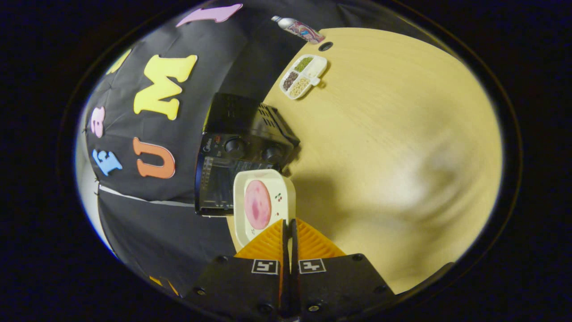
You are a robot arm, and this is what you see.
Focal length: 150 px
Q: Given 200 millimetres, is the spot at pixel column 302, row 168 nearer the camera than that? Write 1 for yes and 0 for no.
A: 0
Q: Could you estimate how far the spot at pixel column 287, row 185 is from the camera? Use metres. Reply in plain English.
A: From the lens, the spot at pixel column 287, row 185 is about 0.148 metres away.
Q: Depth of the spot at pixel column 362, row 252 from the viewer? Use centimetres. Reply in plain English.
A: The camera sees the spot at pixel column 362, row 252 at a depth of 15.8 centimetres.
